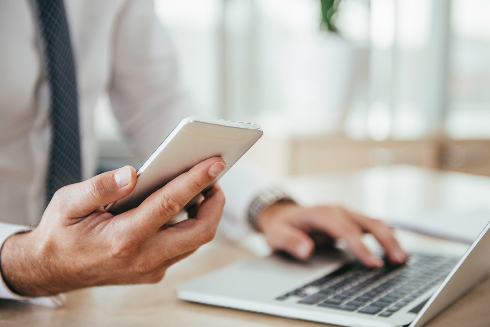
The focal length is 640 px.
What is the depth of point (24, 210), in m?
0.81
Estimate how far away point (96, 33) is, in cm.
88.4
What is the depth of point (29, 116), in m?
0.78
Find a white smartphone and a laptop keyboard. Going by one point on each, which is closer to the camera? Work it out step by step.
White smartphone: at (189, 154), depth ≈ 48.5 cm
Laptop keyboard: at (376, 286), depth ≈ 61.0 cm
Comparison: 48.5 < 61.0
Answer: white smartphone
